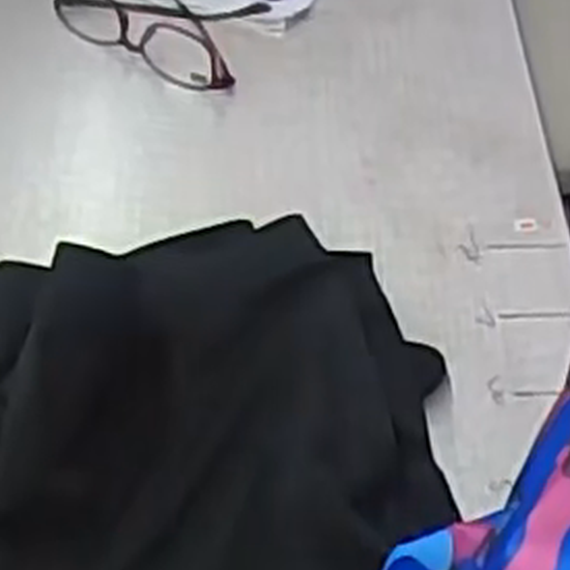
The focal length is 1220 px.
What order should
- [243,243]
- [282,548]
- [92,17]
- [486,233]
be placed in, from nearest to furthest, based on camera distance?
[282,548] < [243,243] < [486,233] < [92,17]

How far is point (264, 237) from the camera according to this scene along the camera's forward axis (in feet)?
1.923

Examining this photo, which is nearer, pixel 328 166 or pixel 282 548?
pixel 282 548

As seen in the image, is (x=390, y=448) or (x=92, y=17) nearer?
(x=390, y=448)

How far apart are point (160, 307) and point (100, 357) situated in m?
0.042

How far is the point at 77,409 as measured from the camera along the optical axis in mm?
483

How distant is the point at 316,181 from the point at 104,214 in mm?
122

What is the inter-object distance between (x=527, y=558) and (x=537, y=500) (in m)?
0.018

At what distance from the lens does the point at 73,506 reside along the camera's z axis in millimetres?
472

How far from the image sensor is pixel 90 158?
708 millimetres

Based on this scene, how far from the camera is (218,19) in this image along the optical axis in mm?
796

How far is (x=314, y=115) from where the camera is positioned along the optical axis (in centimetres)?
74.5

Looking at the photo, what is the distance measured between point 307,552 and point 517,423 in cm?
14.3

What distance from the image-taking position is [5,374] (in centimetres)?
49.9

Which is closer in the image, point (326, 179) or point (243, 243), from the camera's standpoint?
point (243, 243)

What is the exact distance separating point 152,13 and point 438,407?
1.159 ft

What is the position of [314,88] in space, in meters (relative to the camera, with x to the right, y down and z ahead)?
(0.018, -0.122, 0.763)

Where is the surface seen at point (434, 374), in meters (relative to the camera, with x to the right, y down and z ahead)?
(0.071, 0.043, 0.582)

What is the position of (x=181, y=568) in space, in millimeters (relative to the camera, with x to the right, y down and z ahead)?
(-41, 112, 478)

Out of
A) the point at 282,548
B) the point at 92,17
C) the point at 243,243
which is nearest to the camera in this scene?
the point at 282,548

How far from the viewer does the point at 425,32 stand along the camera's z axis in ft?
2.656

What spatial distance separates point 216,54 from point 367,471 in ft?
1.094

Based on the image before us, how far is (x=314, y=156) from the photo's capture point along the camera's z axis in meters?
0.712
